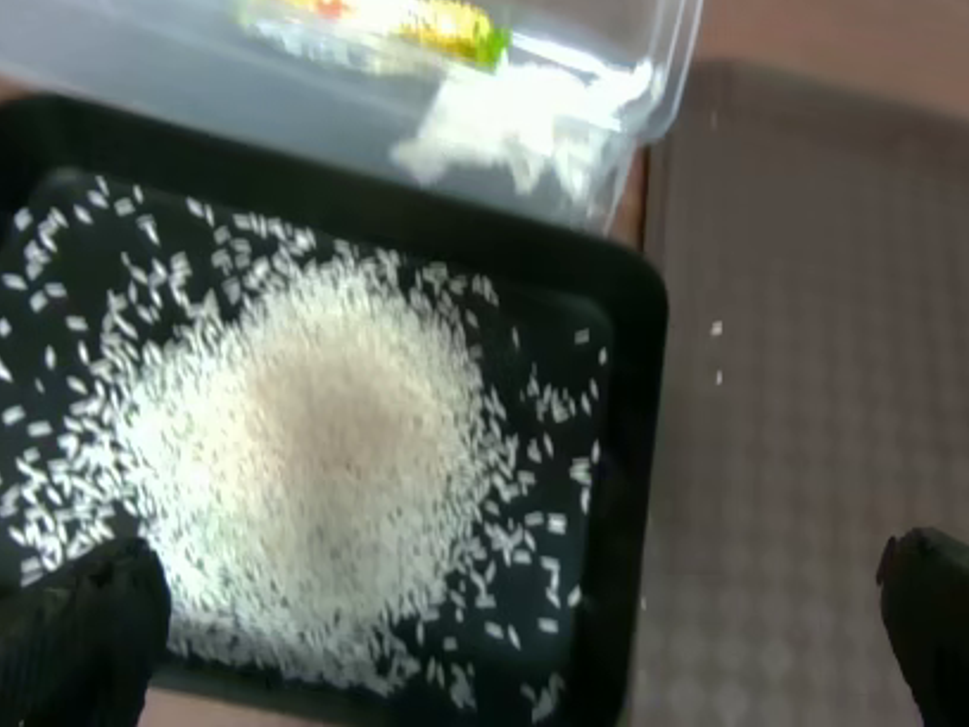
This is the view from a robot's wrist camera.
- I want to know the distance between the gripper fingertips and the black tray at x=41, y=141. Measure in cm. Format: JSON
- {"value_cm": 29.5}
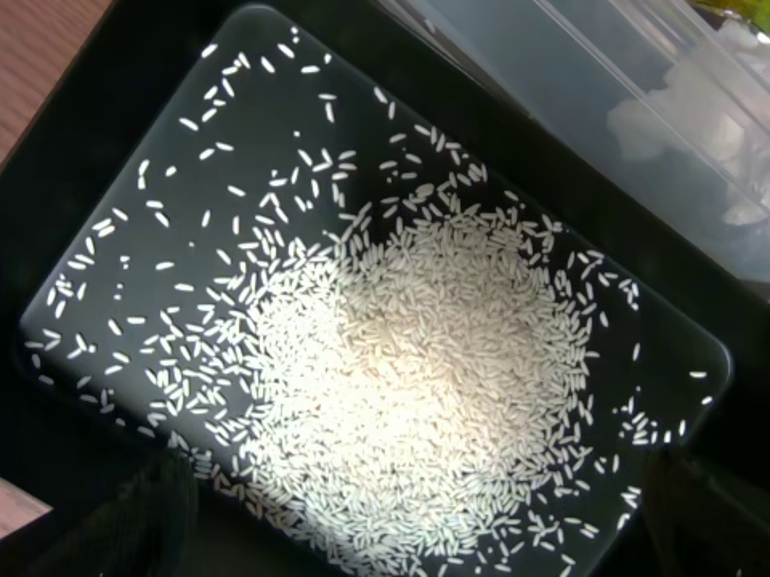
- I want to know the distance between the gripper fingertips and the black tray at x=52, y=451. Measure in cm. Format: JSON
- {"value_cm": 15.0}
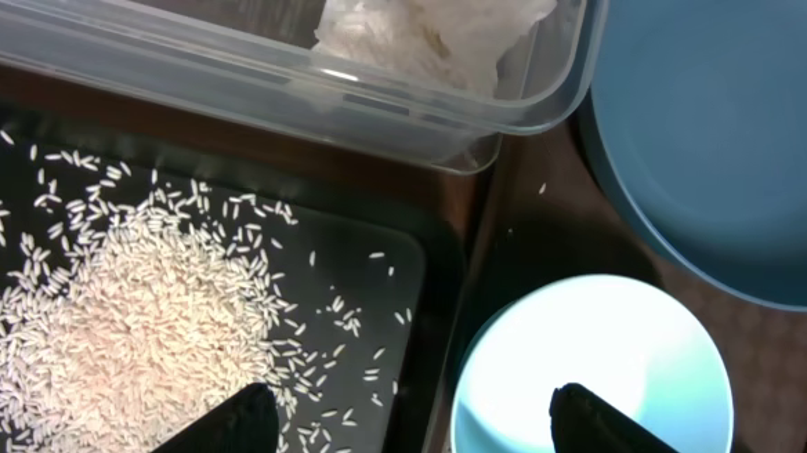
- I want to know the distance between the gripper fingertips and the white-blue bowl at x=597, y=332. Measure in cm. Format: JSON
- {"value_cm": 15.4}
